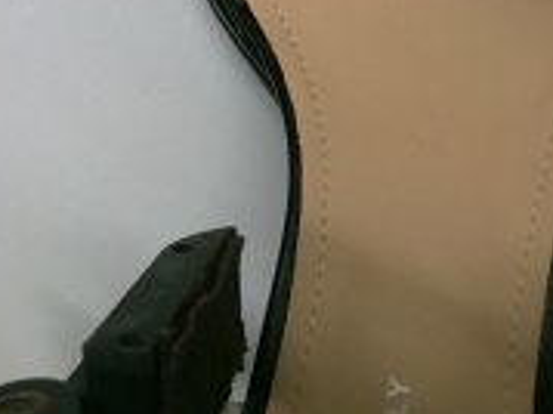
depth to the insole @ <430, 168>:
5 inches
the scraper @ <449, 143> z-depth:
no scraper in view
